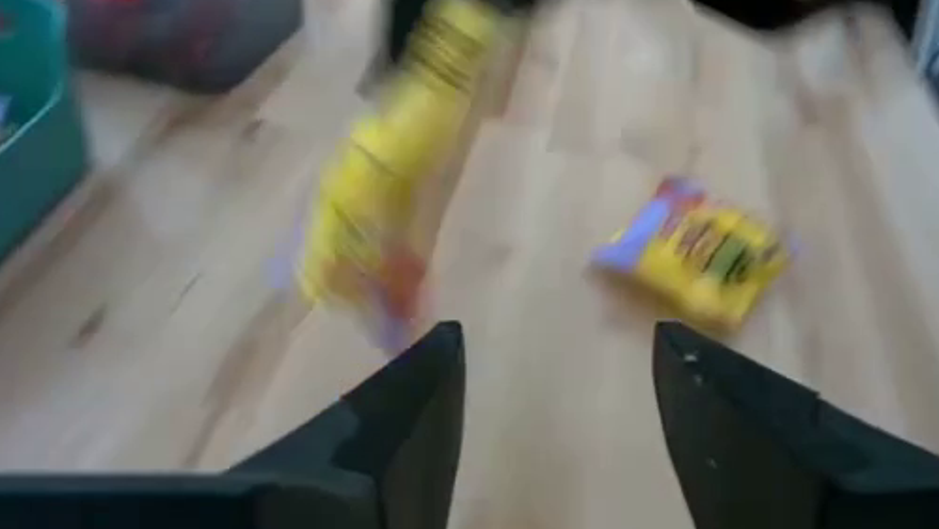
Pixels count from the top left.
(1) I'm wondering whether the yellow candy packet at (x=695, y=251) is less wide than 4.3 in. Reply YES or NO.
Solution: YES
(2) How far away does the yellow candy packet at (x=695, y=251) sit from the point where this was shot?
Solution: roughly 292 mm
